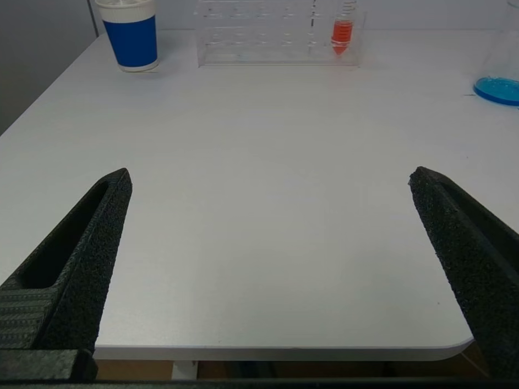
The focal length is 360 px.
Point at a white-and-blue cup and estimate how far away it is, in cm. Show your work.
Position in the image: (127, 15)
Opposite edges: (107, 33), (155, 31)
Size in the image = √((155 - 107)² + (33 - 31)²) = 48 px
Actual size ≈ 6.4 cm
Distance from the camera = focal length · actual size / size in the image = 360 · 6.4 / 48 = 48.0 cm
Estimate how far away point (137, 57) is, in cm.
50.5
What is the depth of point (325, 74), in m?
0.505
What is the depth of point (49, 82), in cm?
78.0
